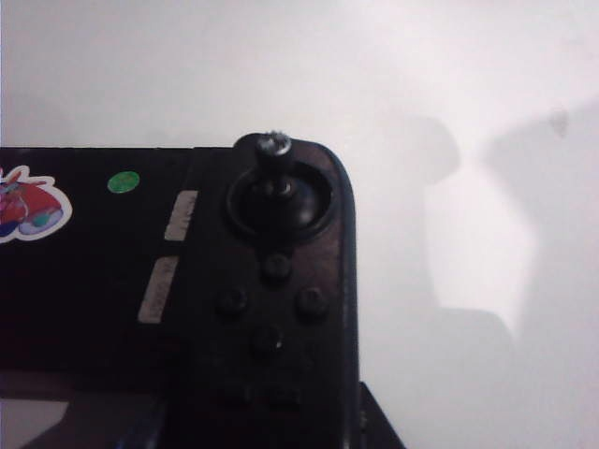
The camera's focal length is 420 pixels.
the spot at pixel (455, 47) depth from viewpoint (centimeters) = 20.9
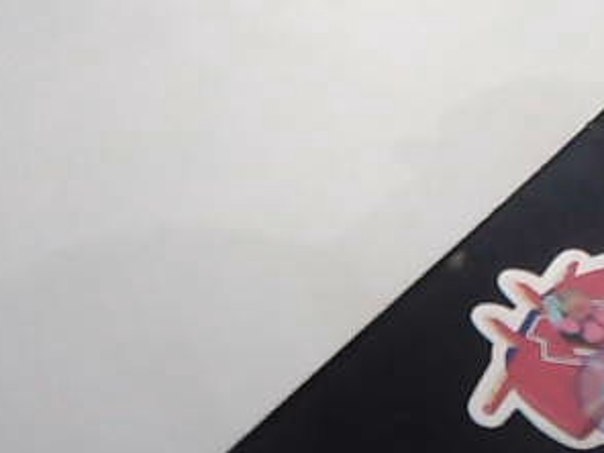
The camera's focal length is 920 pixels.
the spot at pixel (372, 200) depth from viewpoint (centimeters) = 20.0
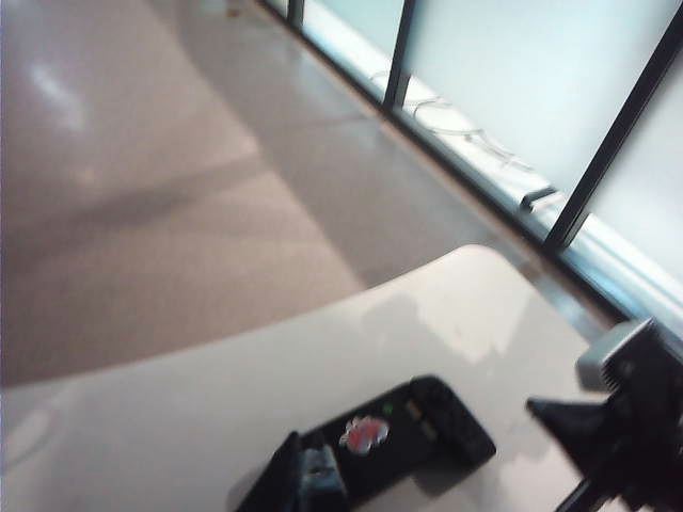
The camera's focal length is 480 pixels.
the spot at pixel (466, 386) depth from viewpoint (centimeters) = 59.2
